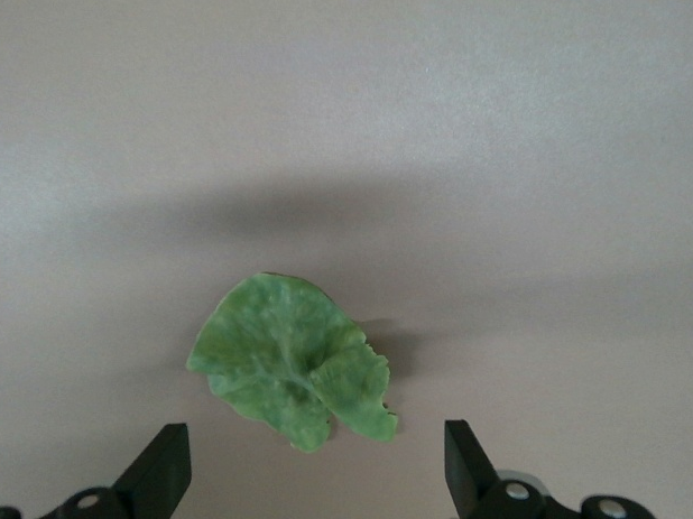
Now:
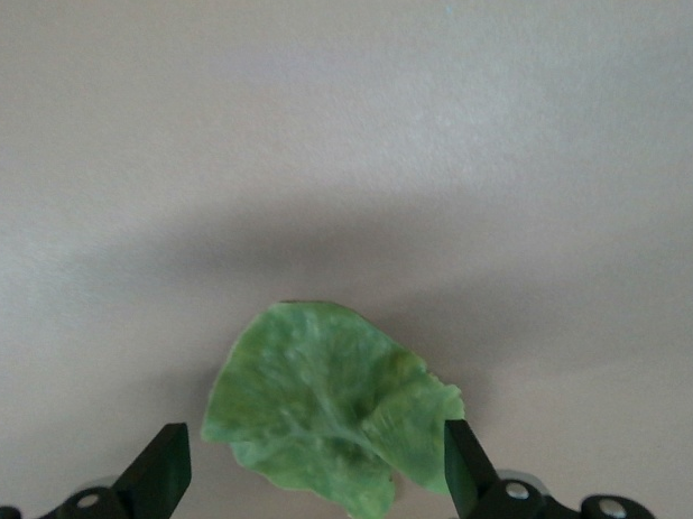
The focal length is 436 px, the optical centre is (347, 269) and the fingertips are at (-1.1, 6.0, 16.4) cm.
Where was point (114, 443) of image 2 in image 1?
[118, 365]
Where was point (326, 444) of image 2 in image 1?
[282, 386]
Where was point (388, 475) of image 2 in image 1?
[326, 418]
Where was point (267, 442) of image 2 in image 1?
[237, 378]
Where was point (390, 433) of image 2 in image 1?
[330, 383]
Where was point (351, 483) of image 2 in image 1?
[296, 419]
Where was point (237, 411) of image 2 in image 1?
[216, 351]
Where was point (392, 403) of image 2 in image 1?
[335, 362]
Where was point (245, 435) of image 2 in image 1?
[220, 370]
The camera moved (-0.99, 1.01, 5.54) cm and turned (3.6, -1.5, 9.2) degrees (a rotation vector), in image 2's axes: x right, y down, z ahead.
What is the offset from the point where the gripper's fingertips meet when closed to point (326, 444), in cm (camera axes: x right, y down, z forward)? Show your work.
In image 1: (282, 386)
Lens distortion: small
Corrected for the turn = (282, 386) rotated by (-3.6, 1.5, -9.2) degrees = (314, 424)
Disparity in y = 424 − 444 = -20 px
Pixels from centre = 424 − 269 = 155 px
Depth = (focal length × move down − pixels from centre × move ahead) / disparity = (436 × 1.01 − 155 × 5.54) / (-20) = (440.36 − 858.7) / (-20) = -418.34 / (-20) = 20.9 cm
Right of the camera = (x − centre x) × depth / focal length = (326 − 347) × 20.9 / 436 = -1.0 cm
Down from the camera = (y − centre y) × depth / focal length = (444 − 269) × 20.9 / 436 = 8.4 cm
Offset = (right, down, depth) − fingertips = (-1.0, 8.4, 20.9) − (-1.1, 6.0, 16.4) = (0.1, 2.4, 4.5) cm
Between the fingers? no
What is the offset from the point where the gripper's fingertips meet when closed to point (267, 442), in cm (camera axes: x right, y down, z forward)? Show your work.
In image 1: (237, 378)
Lens distortion: small
Corrected for the turn = (237, 378) rotated by (-3.6, 1.5, -9.2) degrees = (268, 422)
Disparity in y = 422 − 442 = -20 px
Pixels from centre = 422 − 269 = 153 px
Depth = (focal length × move down − pixels from centre × move ahead) / disparity = (436 × 1.01 − 153 × 5.54) / (-20) = (440.36 − 847.62) / (-20) = -407.26 / (-20) = 20.4 cm
Right of the camera = (x − centre x) × depth / focal length = (267 − 347) × 20.4 / 436 = -3.7 cm
Down from the camera = (y − centre y) × depth / focal length = (442 − 269) × 20.4 / 436 = 8.1 cm
Offset = (right, down, depth) − fingertips = (-3.7, 8.1, 20.4) − (-1.1, 6.0, 16.4) = (-2.6, 2.1, 4.0) cm
Between the fingers? no
